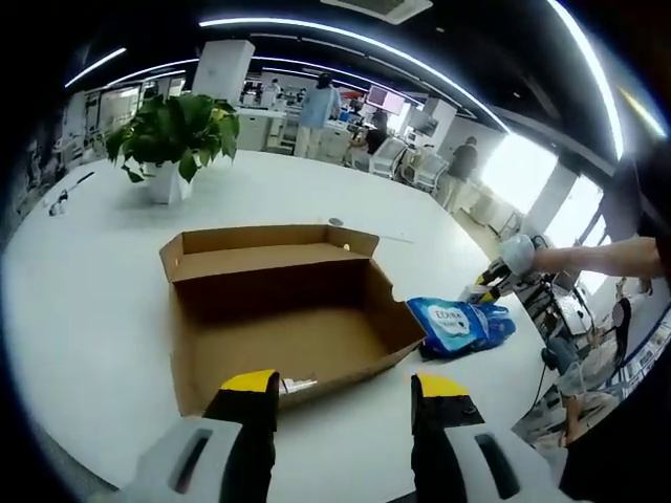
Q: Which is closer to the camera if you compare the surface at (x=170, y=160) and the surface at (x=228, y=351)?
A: surface at (x=228, y=351)
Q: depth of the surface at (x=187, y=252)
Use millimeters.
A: 315
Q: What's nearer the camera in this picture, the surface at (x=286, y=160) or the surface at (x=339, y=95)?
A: surface at (x=286, y=160)
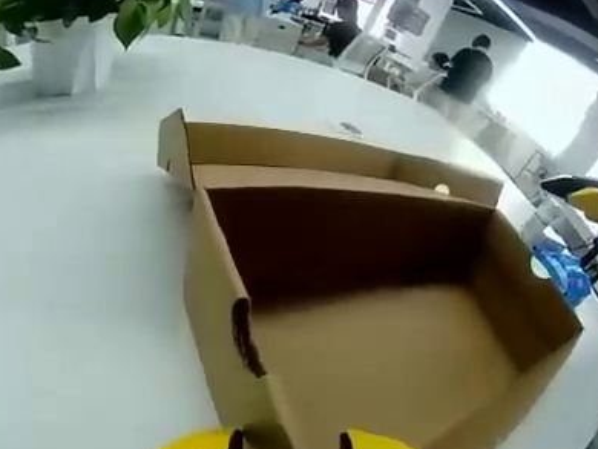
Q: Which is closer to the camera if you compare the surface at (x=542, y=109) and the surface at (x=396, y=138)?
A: surface at (x=396, y=138)
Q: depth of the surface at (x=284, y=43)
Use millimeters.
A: 2672
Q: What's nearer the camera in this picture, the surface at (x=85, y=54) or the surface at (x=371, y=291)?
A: surface at (x=371, y=291)
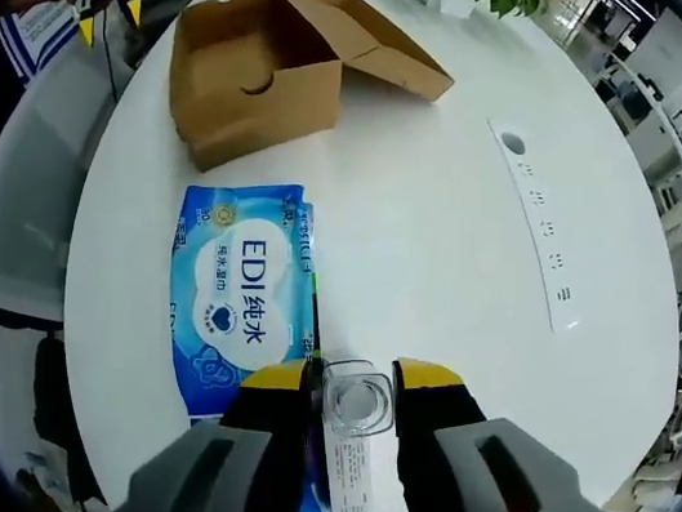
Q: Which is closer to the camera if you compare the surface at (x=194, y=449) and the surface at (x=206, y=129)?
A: surface at (x=194, y=449)
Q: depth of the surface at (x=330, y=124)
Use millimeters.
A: 266
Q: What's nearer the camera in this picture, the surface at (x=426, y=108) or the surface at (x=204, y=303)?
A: surface at (x=204, y=303)
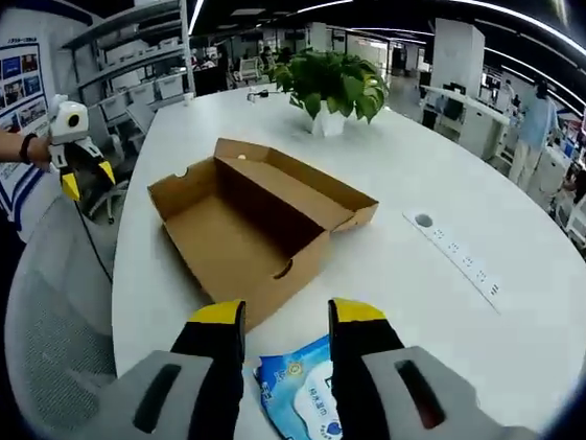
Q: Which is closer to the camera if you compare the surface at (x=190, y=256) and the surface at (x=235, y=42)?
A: surface at (x=190, y=256)
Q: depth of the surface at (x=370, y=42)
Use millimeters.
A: 4556
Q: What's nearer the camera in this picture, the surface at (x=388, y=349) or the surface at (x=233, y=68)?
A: surface at (x=388, y=349)
